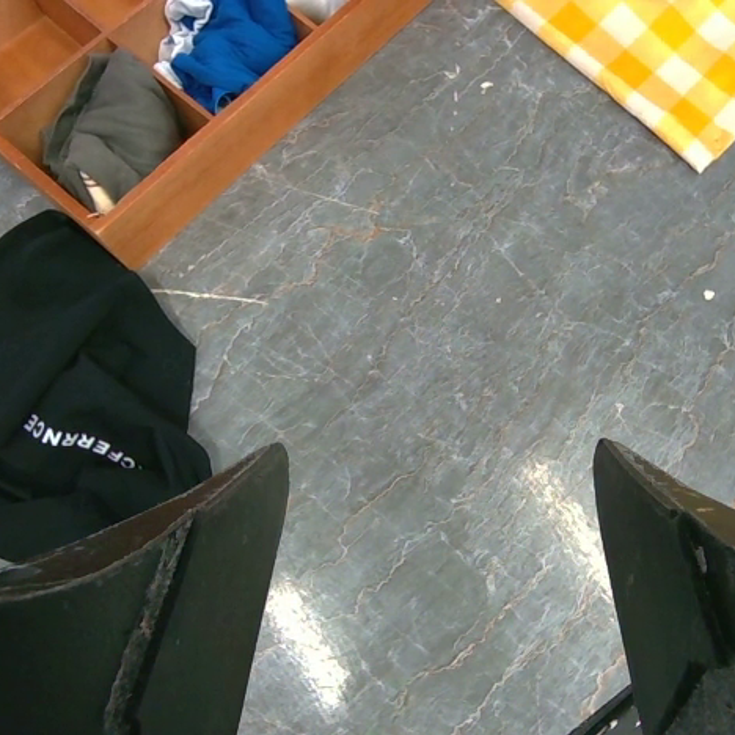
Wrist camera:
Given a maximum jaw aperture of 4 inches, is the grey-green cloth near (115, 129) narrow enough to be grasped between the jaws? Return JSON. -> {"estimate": true}
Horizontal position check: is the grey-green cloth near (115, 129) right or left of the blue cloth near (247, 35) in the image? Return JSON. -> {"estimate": "left"}
